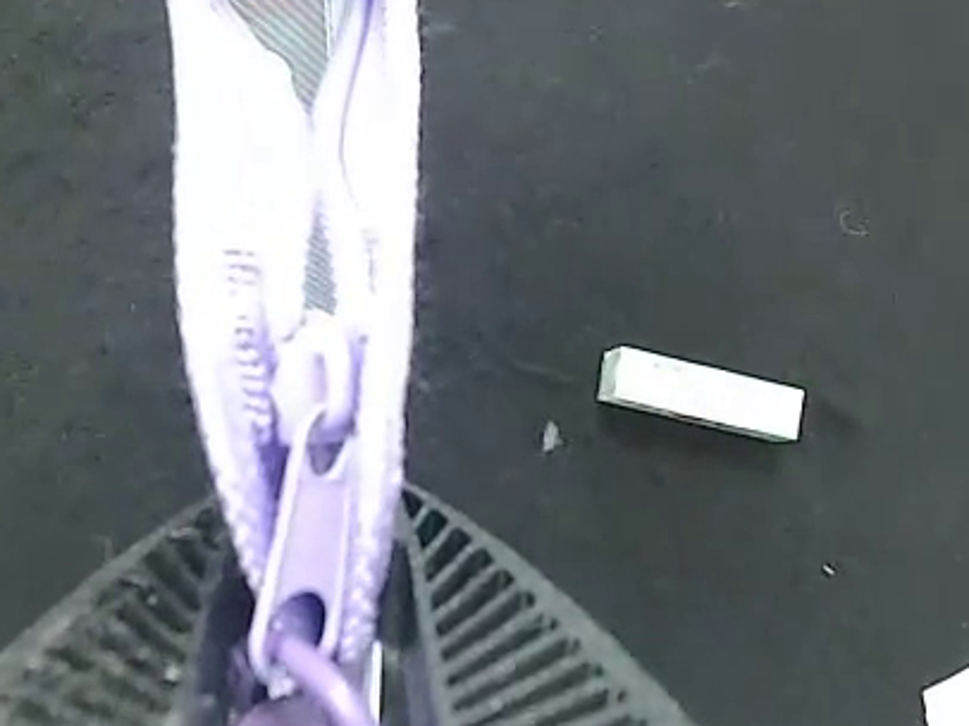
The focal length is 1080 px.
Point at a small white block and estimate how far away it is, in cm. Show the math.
Pixel: (705, 390)
Endpoints: (601, 371), (803, 418)
Span in pixels = √((803 − 601)² + (418 − 371)²) = 207 px
Real span ≈ 6.3 cm
Depth = focal length × real span / span in pixels = 1080 × 6.3 / 207 = 32.9 cm
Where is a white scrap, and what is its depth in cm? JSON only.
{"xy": [955, 712], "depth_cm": 33.2}
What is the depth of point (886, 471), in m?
0.342
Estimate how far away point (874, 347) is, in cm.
34.8
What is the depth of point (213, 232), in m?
0.118
